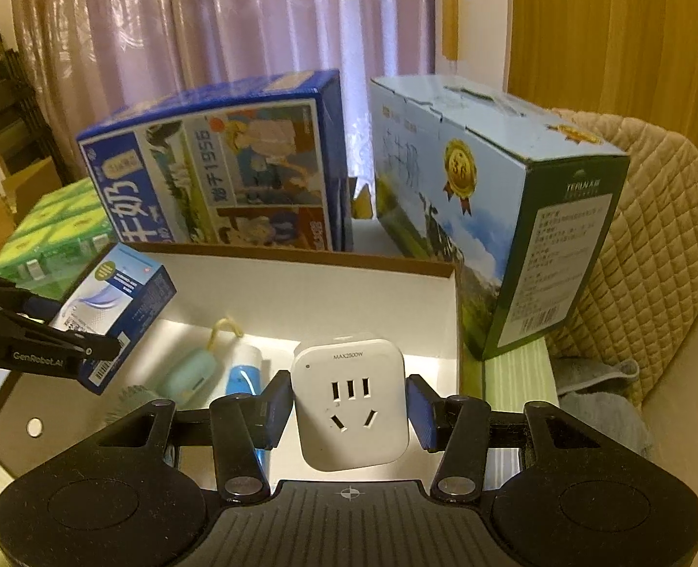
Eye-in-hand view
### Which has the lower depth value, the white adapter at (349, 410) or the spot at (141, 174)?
the white adapter at (349, 410)

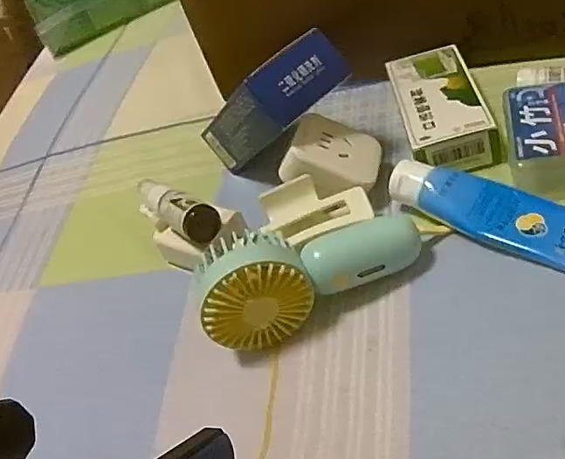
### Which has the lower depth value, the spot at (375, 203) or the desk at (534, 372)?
the desk at (534, 372)

